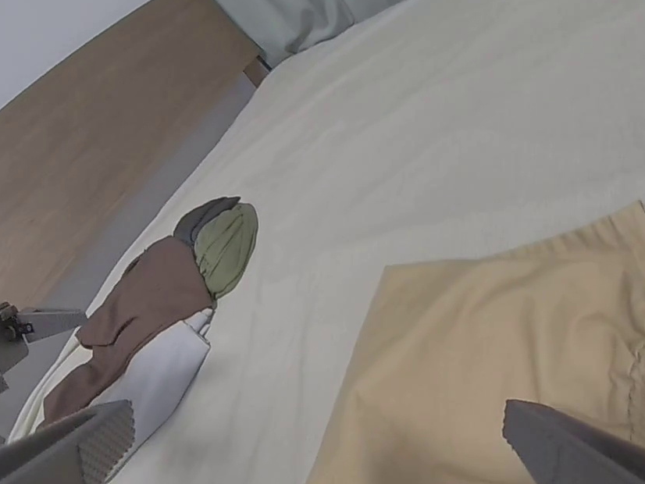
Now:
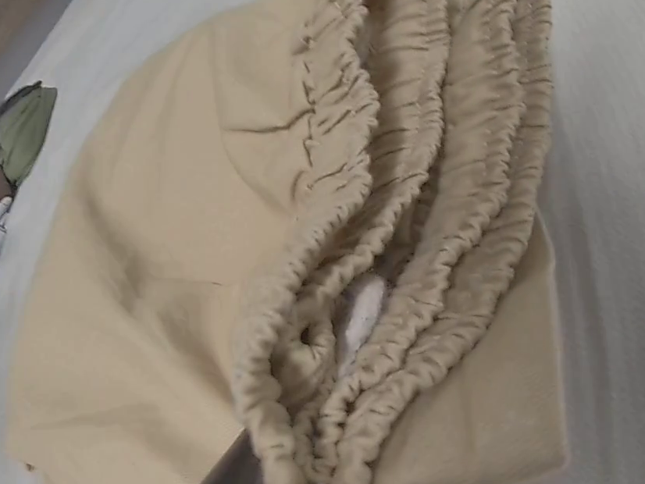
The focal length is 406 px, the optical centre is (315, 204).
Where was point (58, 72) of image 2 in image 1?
[251, 187]
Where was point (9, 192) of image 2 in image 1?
[210, 303]
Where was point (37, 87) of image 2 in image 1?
[236, 202]
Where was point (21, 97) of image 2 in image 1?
[221, 211]
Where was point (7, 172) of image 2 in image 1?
[208, 283]
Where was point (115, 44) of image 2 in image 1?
[332, 191]
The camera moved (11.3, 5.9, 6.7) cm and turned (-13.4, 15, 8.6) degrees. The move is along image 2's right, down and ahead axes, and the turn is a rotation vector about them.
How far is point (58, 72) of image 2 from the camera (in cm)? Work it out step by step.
In image 1: (251, 187)
Lens distortion: too large to triangulate
Depth ≈ 59.3 cm
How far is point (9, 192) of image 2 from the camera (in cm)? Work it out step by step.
In image 1: (210, 303)
Lens distortion: too large to triangulate
Depth ≈ 42.3 cm
